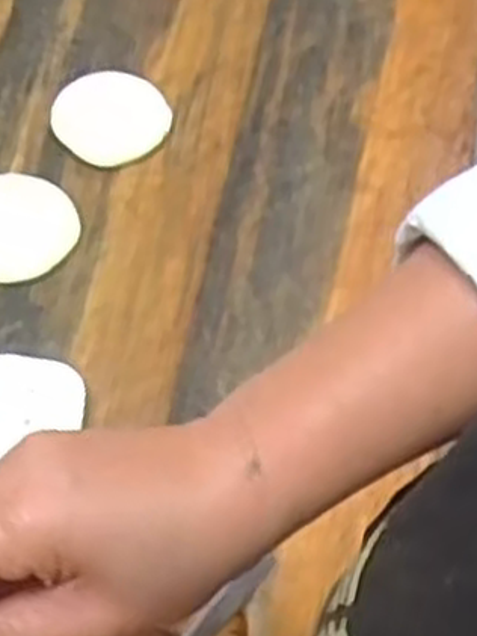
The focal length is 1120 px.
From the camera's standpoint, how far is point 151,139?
0.743 meters

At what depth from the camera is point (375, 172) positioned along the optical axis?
2.414 ft

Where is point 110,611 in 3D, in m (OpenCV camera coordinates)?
(-0.039, 0.089, 0.336)

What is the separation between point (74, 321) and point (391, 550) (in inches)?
17.01

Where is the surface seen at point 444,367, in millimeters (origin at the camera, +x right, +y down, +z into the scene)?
(63, 15, 344)

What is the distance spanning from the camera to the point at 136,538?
33.4 centimetres

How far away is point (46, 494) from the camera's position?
12.95 inches

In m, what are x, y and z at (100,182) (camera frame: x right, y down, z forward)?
(-0.091, -0.089, 0.735)

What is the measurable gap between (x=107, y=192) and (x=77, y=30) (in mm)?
139

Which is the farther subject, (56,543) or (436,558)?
(56,543)

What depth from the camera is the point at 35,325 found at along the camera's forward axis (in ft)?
2.214

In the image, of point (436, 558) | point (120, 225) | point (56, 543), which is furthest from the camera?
point (120, 225)

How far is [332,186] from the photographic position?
737mm

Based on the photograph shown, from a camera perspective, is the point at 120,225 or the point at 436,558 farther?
the point at 120,225

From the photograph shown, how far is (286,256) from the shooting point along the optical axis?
27.56 inches

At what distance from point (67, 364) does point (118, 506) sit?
0.324 metres

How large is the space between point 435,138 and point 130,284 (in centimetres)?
22.3

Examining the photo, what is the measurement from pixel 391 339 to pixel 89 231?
1.306 feet

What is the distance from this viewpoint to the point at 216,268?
2.309ft

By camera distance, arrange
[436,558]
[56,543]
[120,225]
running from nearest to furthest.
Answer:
[436,558] < [56,543] < [120,225]

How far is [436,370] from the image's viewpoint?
0.344 m

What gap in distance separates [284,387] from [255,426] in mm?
17
